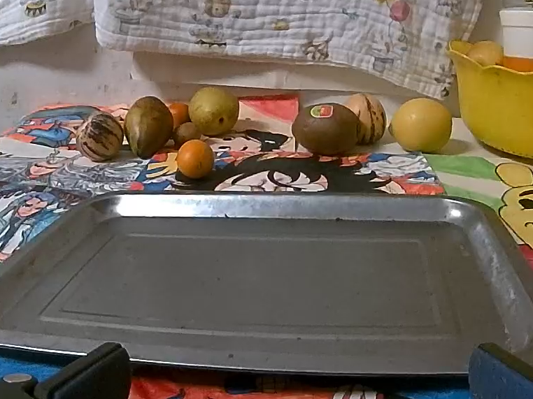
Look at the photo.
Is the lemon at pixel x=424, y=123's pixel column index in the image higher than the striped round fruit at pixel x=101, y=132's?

yes

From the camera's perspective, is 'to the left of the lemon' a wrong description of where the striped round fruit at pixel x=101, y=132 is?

no

